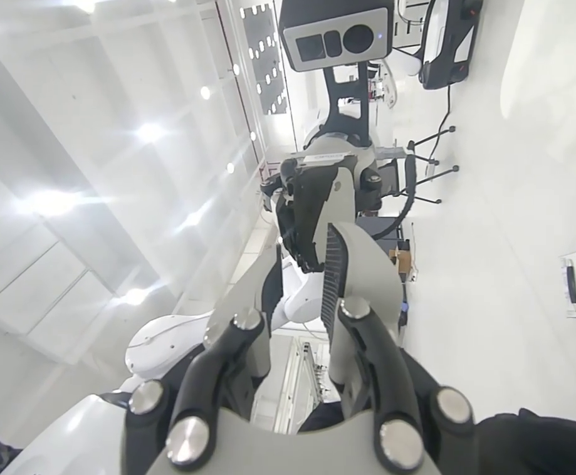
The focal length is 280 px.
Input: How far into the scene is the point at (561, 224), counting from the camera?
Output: Depth: 1.163 m.
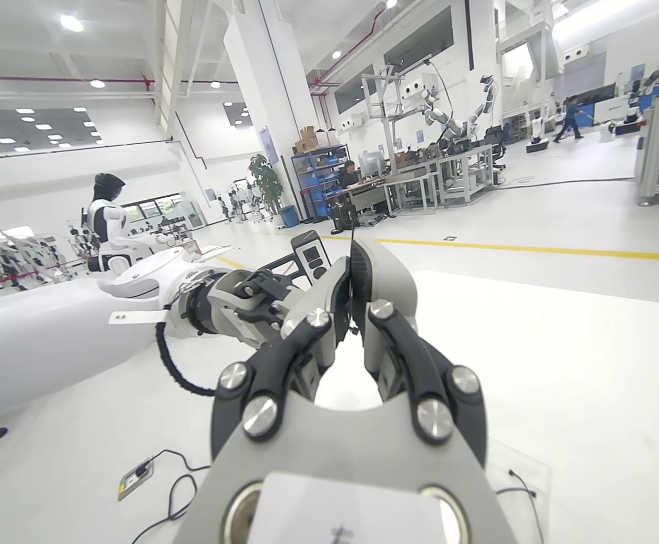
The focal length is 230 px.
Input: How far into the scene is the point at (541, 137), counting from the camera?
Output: Depth: 5.488 m.
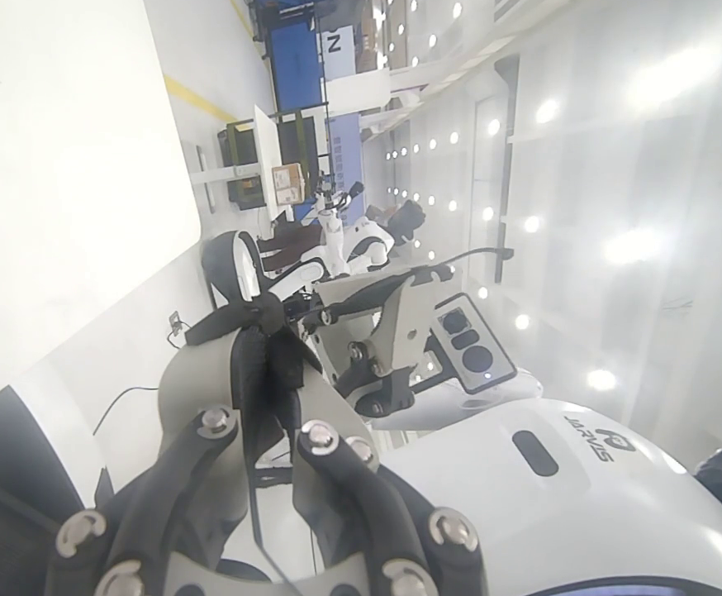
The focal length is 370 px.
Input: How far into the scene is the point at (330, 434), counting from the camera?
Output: Depth: 0.089 m.
